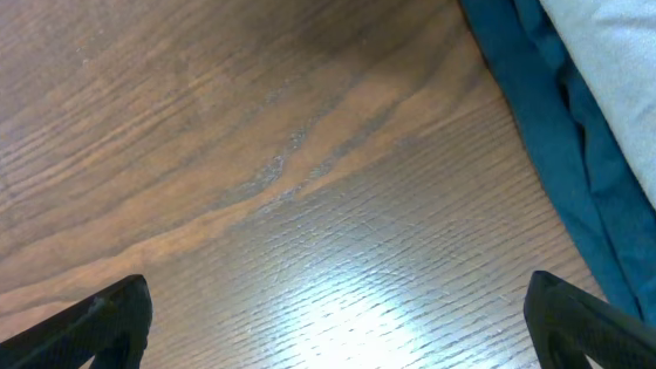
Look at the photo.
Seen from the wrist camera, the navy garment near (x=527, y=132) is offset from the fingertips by 10.0 cm to the right.
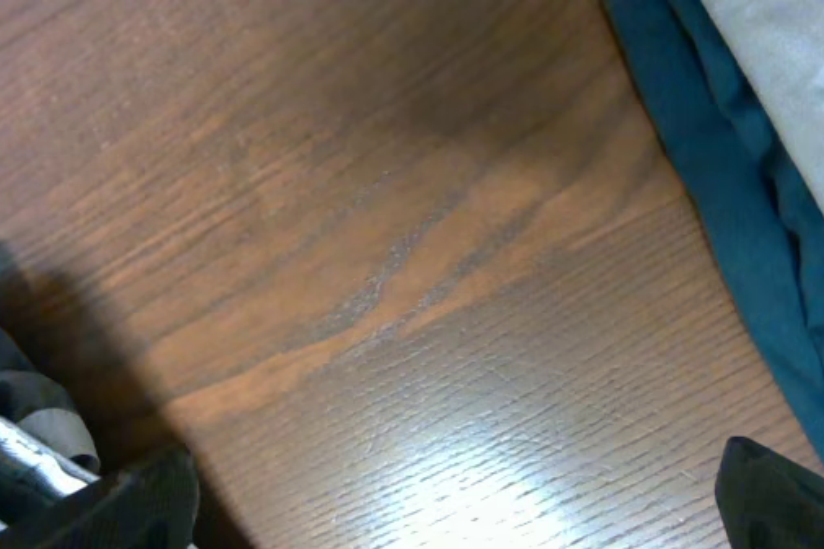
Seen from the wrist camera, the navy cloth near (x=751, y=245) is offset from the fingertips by 11.0 cm to the right.
